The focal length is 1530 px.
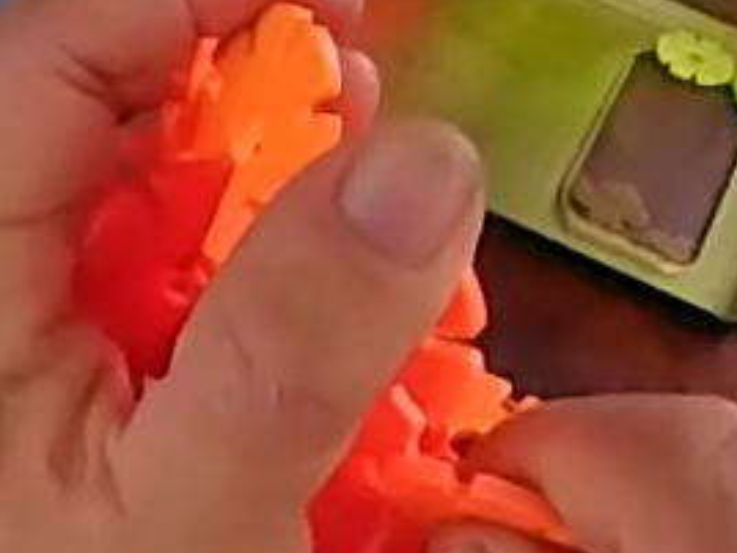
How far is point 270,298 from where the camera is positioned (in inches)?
6.01

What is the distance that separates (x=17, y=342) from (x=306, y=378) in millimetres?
41

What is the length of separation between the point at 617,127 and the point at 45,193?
1.464ft

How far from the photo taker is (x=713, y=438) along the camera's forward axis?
0.158m

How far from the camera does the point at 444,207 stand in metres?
0.156

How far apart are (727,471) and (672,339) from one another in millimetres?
404

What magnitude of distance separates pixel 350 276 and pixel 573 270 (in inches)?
16.27

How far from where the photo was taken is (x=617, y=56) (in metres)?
0.619

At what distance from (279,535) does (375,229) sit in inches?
1.32

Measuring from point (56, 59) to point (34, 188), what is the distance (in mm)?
16

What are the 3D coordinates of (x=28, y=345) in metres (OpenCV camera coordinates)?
(-0.039, 0.008, 0.175)

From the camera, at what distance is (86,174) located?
18.1 centimetres

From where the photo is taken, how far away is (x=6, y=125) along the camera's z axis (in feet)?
0.579

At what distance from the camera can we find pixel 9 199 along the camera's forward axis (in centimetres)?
17.7

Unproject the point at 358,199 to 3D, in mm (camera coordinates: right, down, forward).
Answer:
(-1, -8, 155)

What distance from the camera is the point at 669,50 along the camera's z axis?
0.626m

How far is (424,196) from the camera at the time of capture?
15.5 cm

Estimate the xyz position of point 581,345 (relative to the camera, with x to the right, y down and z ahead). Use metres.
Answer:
(0.071, 0.023, 0.548)
